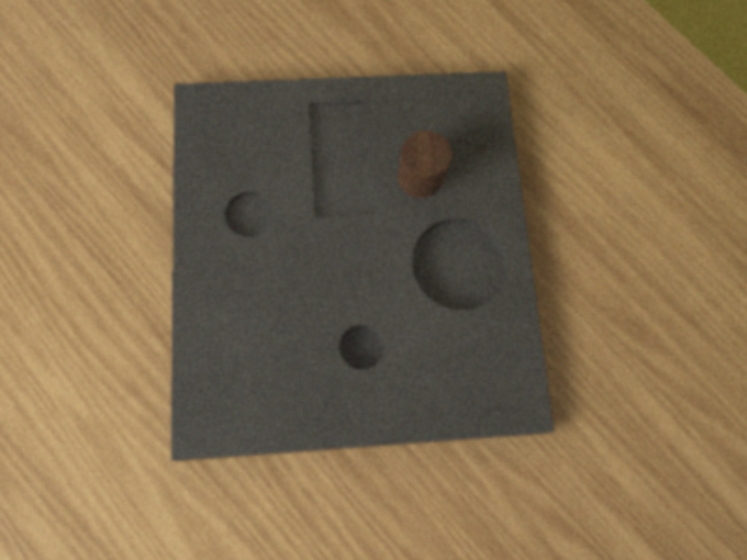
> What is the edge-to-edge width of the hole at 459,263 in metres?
approx. 0.054 metres
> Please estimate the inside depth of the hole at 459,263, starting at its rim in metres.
approx. 0.010 metres
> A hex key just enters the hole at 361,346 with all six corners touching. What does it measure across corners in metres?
approx. 0.025 metres
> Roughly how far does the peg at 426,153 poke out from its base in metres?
approx. 0.033 metres
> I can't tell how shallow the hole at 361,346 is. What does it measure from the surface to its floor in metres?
approx. 0.011 metres
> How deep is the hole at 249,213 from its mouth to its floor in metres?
approx. 0.006 metres
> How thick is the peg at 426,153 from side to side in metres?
approx. 0.027 metres
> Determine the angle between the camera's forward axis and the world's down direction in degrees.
approx. 15°
